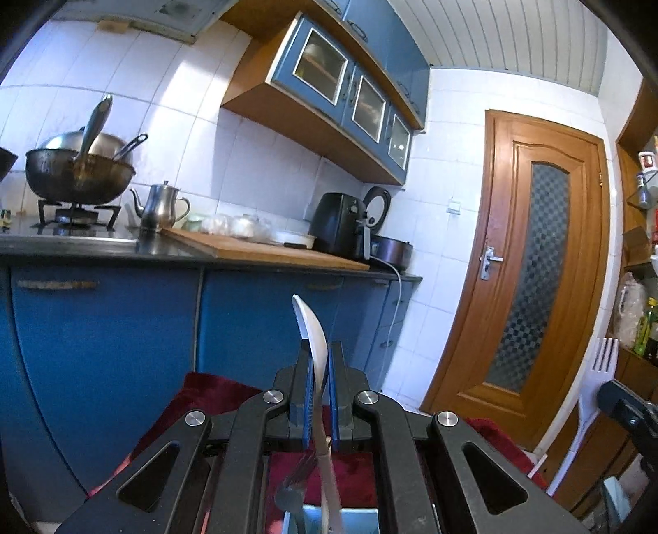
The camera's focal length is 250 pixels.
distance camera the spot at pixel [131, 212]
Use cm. 64.9 cm
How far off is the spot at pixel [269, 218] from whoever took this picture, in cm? 113.6 cm
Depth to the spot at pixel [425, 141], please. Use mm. 1362 mm
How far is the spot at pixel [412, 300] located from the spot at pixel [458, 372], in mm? 516 mm
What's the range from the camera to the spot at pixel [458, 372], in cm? 122.5 cm
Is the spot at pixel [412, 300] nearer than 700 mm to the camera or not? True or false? false
